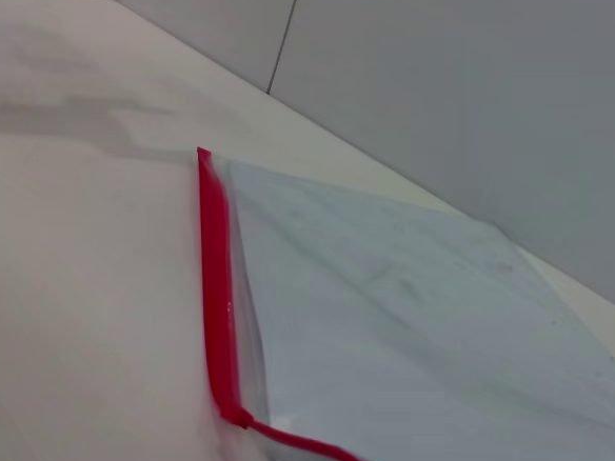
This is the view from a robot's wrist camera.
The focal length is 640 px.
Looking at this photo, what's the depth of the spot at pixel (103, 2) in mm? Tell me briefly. It's roughly 737 mm from the lens.
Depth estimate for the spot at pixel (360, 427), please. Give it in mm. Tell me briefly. Looks like 242 mm.
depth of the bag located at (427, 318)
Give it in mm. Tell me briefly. It's about 330 mm away.
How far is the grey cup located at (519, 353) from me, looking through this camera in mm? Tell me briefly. I don't see any grey cup in this image.
